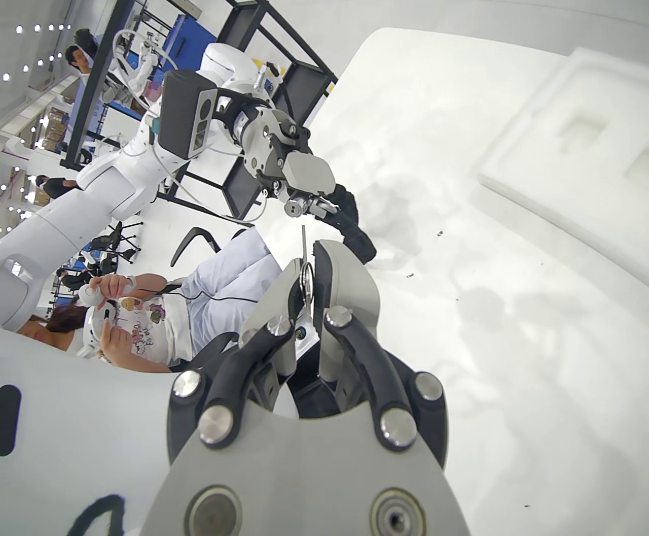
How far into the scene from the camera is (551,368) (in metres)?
0.272

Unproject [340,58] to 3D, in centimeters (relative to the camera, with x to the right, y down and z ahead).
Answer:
(15.8, -129.6, 150.8)

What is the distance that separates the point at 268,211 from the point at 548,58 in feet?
2.151

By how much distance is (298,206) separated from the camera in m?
0.238

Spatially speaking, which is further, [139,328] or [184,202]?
[184,202]

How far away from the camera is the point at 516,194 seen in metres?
0.303

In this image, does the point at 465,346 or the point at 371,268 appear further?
the point at 371,268

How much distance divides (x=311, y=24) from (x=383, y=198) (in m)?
2.190

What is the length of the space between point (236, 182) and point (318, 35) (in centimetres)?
138.1

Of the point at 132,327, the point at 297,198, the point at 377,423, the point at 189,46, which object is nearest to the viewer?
the point at 377,423

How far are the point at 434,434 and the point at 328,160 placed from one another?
0.601 meters

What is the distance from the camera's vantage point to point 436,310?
0.374 m

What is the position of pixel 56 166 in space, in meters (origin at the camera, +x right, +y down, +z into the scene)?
(-4.488, -1.578, 3.833)

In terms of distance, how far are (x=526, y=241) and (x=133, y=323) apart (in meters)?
1.023

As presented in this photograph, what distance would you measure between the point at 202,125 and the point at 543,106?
16.87 inches

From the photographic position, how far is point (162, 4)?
333.5 cm

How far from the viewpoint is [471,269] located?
13.89 inches

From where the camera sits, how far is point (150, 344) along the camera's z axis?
78.7 cm

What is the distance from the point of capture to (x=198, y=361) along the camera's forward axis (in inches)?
30.17

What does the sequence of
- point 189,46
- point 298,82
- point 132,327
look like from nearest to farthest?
point 132,327
point 298,82
point 189,46

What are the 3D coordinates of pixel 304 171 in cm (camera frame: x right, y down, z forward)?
(-1.2, -8.6, 23.9)

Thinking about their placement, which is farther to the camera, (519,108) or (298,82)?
(298,82)

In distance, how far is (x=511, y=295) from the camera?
31.5 centimetres
